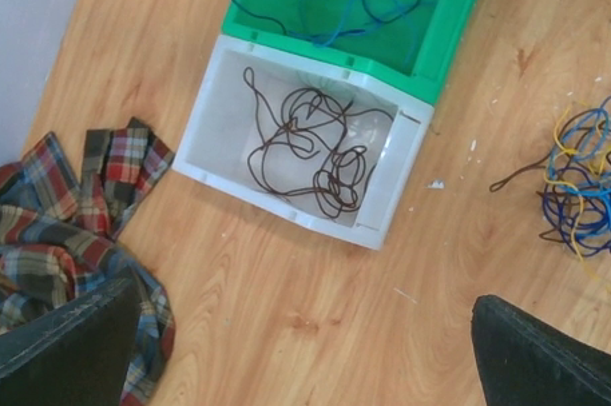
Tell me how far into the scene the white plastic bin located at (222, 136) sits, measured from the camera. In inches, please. about 20.4 in
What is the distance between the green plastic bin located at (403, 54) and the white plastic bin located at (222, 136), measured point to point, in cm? about 17.2 cm
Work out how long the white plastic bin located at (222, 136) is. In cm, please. about 18.5 cm
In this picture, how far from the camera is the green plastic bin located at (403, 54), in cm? about 48.6 cm
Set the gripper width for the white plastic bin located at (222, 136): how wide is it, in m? about 0.120 m
